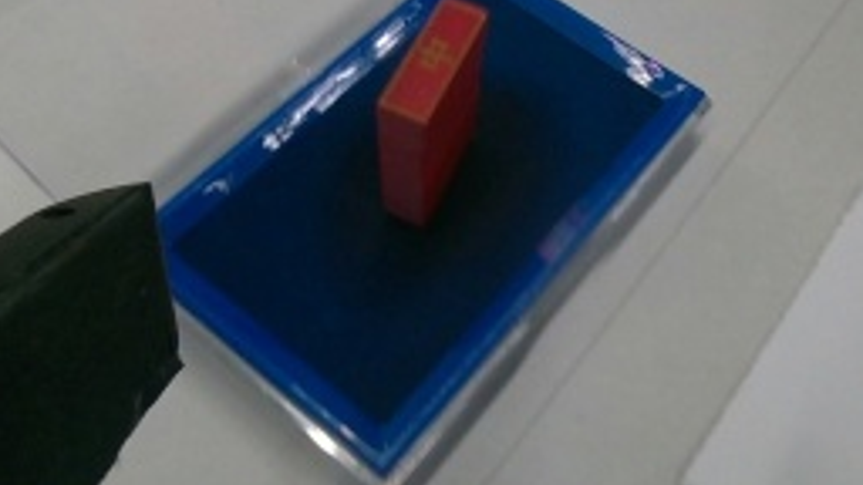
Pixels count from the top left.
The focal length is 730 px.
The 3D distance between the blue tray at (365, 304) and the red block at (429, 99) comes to 5 cm.
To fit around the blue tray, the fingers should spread 8 cm.
